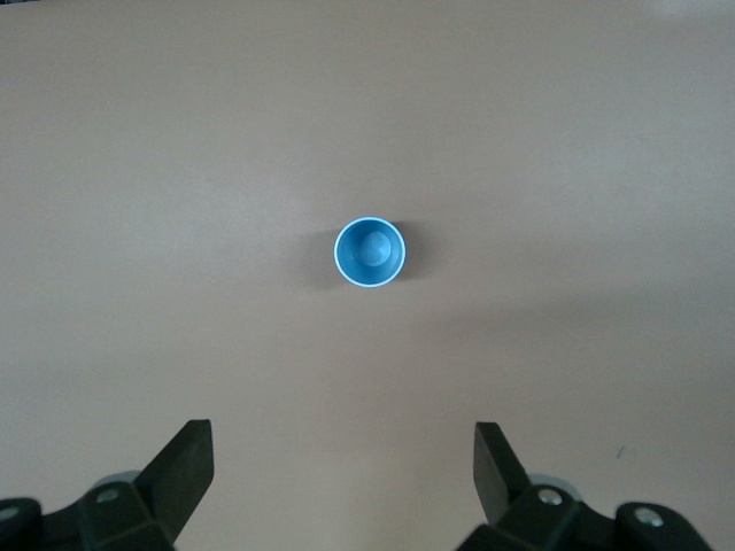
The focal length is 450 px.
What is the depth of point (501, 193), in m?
0.580
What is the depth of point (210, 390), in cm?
61.7
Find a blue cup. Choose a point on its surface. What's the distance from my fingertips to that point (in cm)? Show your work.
Where the fingertips would meet: at (343, 448), depth ≈ 16.4 cm
Blue cup: at (369, 247), depth ≈ 57.9 cm
Ahead = object depth - fingertip depth = 57.9 - 16.4 = 41.5 cm
Right of the fingertips ≈ 0.8 cm
Down from the fingertips ≈ -10.5 cm
Straight-line distance = √(ahead² + right² + down²) = √(41.5² + 0.8² + (-10.5)²) = 42.8 cm
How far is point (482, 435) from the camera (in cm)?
14.0
